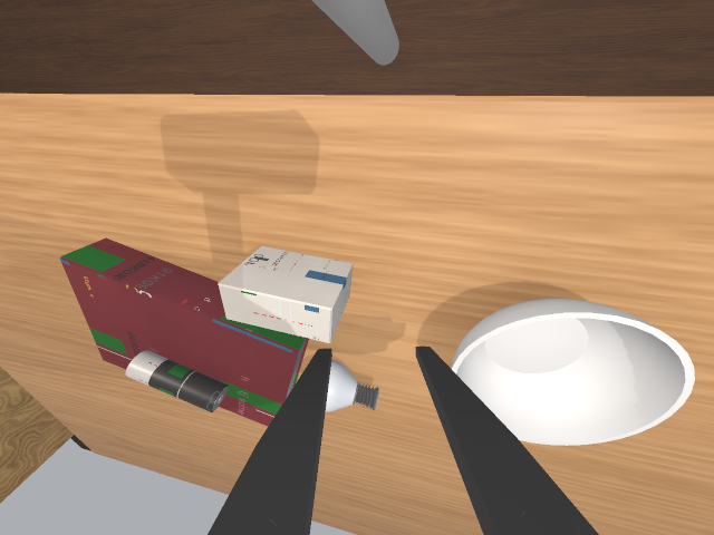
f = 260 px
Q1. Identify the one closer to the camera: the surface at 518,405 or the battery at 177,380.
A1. The surface at 518,405.

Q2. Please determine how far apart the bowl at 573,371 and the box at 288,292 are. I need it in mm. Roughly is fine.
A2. 179 mm.

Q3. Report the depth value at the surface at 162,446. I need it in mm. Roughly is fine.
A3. 422 mm.

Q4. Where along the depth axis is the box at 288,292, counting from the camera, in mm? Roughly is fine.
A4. 132 mm.

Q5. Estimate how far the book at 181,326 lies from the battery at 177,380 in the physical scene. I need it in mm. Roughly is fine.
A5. 46 mm.

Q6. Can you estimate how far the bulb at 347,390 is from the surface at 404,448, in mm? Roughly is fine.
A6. 130 mm.

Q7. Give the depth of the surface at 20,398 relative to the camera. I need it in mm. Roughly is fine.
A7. 486 mm.

